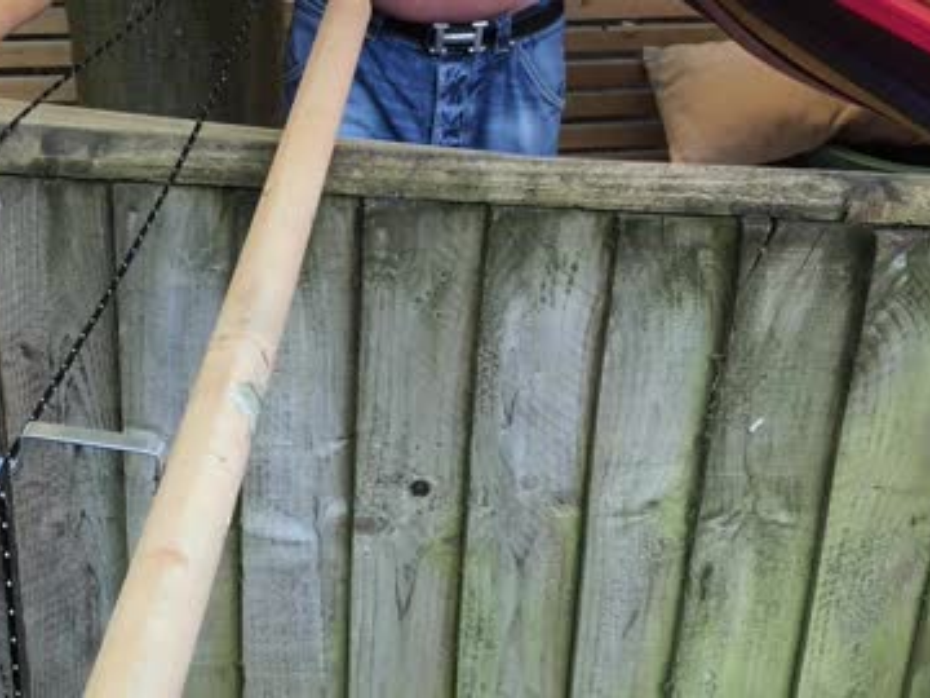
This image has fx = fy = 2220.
[request] What's nearer the camera in this picture, the beige cushion or the metal bracket?
[reply] The metal bracket.
[request] Distance of the metal bracket at (91, 440) relative to the beige cushion at (750, 109)? I need it in m. Round it.
[reply] 1.6 m.
